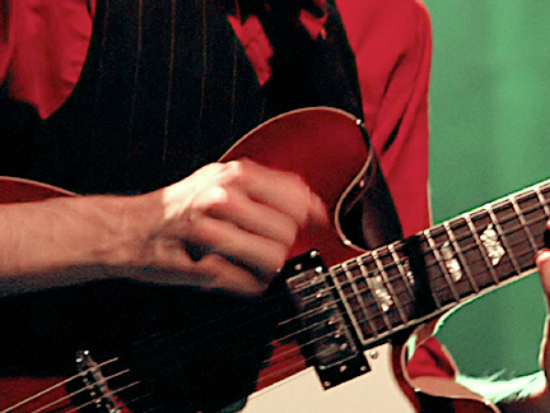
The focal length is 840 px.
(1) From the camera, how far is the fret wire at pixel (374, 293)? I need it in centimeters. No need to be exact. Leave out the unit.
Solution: 59
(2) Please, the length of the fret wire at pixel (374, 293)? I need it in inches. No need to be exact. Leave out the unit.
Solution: 2
